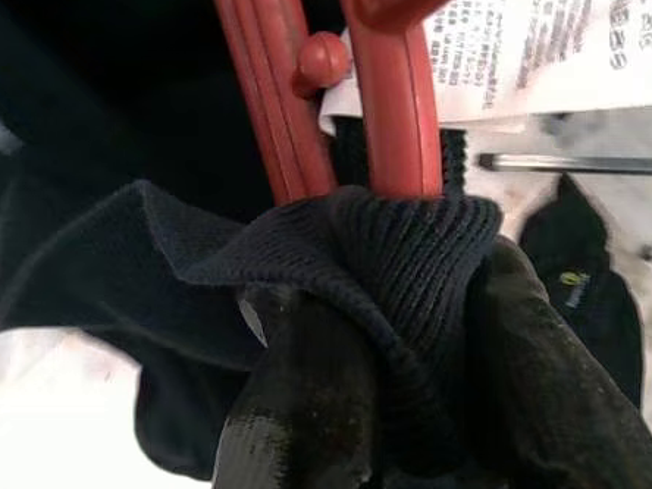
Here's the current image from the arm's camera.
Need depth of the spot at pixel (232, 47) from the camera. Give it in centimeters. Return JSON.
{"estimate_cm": 11.4}

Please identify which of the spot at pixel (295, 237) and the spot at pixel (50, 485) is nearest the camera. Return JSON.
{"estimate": "spot at pixel (295, 237)"}

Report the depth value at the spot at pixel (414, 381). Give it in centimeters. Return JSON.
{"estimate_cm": 6.7}

